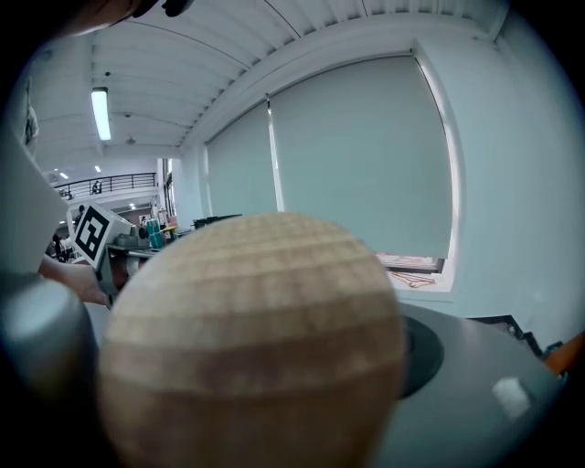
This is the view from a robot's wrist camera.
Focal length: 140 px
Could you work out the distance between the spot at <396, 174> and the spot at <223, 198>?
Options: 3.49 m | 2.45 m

2.45 m

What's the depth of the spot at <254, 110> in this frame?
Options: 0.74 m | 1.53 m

1.53 m

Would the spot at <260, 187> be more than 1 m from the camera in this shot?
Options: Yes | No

Yes

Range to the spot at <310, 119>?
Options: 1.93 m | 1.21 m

1.21 m

